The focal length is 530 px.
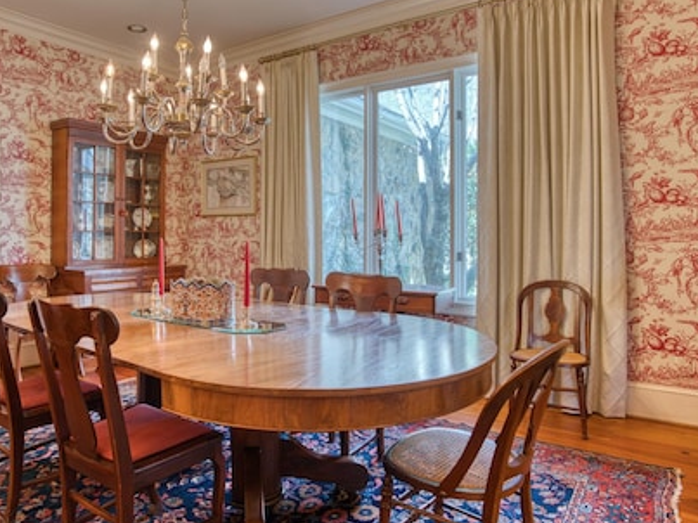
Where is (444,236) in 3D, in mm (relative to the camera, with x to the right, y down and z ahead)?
(687, -192, 3959)

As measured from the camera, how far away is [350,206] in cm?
441

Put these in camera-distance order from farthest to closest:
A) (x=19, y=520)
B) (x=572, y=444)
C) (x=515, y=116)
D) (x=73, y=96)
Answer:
(x=73, y=96) → (x=515, y=116) → (x=572, y=444) → (x=19, y=520)

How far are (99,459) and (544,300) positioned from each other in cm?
277

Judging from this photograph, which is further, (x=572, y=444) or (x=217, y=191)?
(x=217, y=191)

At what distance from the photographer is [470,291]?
3895mm

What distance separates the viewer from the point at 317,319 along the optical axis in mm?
2374

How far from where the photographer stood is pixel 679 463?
8.91 feet

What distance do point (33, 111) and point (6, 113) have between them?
219 millimetres

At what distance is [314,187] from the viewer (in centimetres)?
435

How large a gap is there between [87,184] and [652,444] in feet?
14.3

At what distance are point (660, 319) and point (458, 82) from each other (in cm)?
202

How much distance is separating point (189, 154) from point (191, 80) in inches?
121

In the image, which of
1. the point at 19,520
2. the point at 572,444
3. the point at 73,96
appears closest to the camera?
the point at 19,520

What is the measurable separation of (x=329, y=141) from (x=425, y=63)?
1.02 metres

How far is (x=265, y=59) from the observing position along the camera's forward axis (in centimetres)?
455

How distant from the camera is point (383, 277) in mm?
2660

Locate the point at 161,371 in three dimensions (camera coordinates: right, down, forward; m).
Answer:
(-0.53, 0.31, 1.45)

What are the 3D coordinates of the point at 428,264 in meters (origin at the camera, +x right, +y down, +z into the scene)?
(0.58, 0.01, 4.03)

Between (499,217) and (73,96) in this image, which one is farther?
(73,96)

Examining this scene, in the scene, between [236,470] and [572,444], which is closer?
[236,470]

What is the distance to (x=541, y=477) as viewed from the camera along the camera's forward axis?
2508mm

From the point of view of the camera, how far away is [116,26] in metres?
4.11
